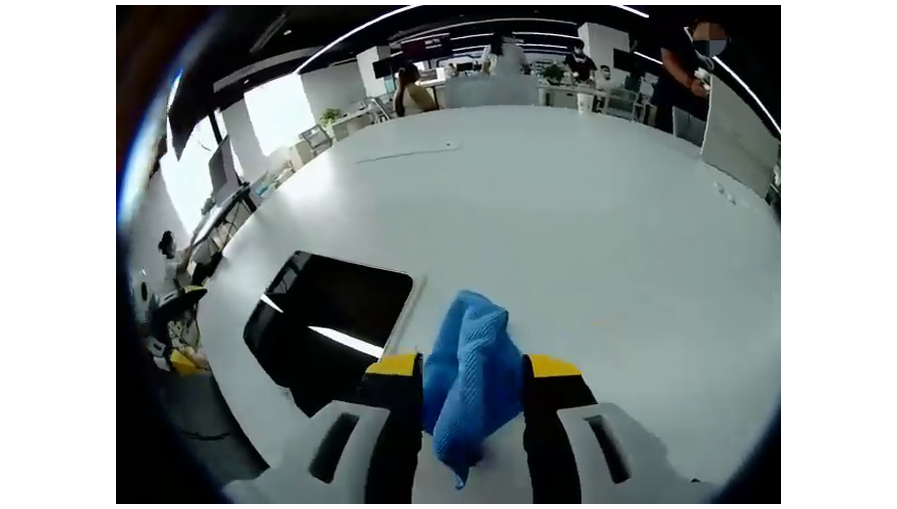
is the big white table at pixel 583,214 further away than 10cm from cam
yes
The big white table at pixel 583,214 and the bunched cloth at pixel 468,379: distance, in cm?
22.6
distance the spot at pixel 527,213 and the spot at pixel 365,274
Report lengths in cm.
19.1
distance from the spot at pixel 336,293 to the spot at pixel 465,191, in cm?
21.0
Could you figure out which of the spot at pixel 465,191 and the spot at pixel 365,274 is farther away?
spot at pixel 465,191
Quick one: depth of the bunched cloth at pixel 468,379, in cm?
10.4
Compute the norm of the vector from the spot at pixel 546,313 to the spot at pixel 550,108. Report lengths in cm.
96.5
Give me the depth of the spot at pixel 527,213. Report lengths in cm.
24.4
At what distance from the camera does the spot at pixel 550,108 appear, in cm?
73.6
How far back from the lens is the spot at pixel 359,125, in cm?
333.1
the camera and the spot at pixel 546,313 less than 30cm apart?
yes
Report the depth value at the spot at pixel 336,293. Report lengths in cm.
19.5
